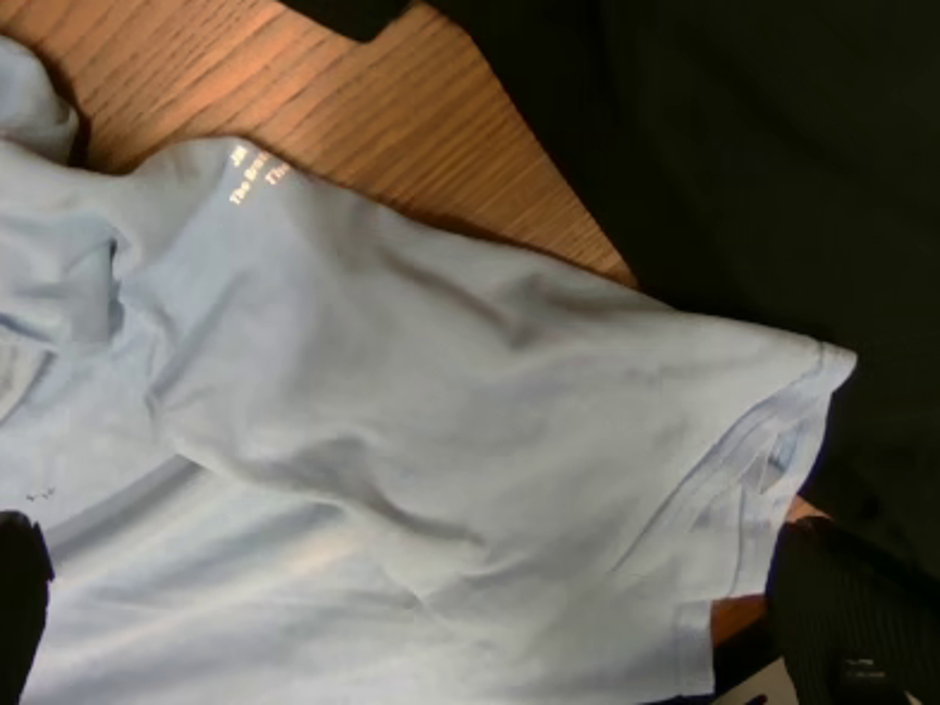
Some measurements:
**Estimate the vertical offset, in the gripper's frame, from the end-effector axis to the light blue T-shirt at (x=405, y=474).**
Down by 15.8 centimeters

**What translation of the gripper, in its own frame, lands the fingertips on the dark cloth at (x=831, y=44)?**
Right by 16.5 centimeters / up by 2.7 centimeters / forward by 24.2 centimeters

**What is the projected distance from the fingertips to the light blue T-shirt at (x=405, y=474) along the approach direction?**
20.9 centimeters

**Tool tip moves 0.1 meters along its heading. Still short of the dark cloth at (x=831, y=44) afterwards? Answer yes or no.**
Yes

